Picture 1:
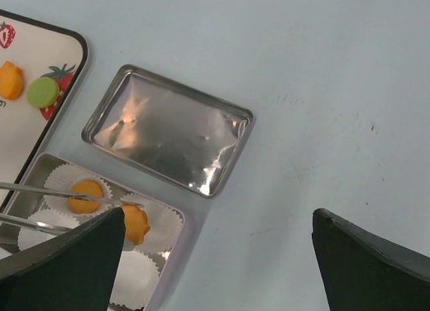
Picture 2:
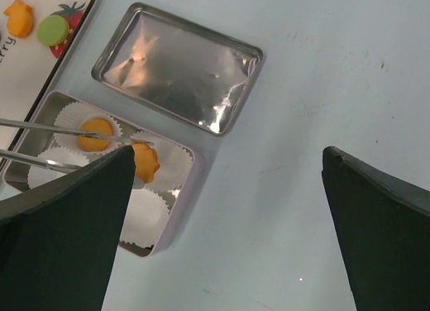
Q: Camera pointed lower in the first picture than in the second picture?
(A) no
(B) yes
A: A
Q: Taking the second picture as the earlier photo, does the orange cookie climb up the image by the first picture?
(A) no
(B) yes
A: A
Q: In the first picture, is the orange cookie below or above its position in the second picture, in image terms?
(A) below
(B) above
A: A
